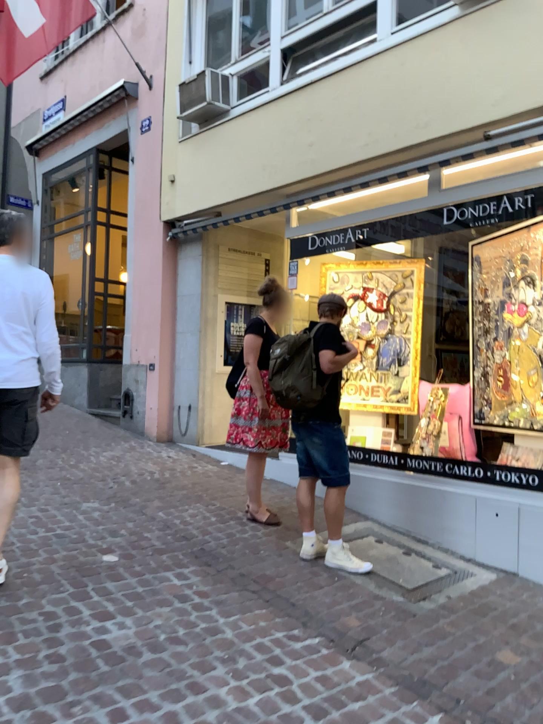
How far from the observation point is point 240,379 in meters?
4.38

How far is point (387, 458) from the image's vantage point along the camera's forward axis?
4.67 m

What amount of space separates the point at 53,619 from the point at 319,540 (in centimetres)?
174

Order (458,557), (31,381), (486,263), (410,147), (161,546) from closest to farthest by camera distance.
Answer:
(31,381), (161,546), (458,557), (410,147), (486,263)

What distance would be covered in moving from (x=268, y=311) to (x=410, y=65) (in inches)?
79.7

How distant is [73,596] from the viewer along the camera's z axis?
112 inches

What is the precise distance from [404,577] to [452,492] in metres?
0.80

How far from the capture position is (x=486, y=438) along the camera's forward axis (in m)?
4.63

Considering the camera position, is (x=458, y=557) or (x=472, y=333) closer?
(x=458, y=557)

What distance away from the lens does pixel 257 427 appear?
425cm

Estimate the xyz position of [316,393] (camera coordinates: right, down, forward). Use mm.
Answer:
(284, 239, 3695)

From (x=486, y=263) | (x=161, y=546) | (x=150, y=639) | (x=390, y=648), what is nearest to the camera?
(x=150, y=639)

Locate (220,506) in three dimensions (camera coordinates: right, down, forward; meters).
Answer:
(-0.37, 1.13, 4.48)

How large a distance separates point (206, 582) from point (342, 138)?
3.39m

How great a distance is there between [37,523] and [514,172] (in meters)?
3.80

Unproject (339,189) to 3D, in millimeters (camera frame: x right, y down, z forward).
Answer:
(549, -1311, 4805)

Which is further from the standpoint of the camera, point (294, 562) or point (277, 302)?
point (277, 302)

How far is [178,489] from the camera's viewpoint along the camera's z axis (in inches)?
188

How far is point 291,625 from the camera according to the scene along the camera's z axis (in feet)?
9.52

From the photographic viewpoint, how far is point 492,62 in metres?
3.86

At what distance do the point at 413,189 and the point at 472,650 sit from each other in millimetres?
3101

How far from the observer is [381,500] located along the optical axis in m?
4.55

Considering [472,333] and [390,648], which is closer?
[390,648]
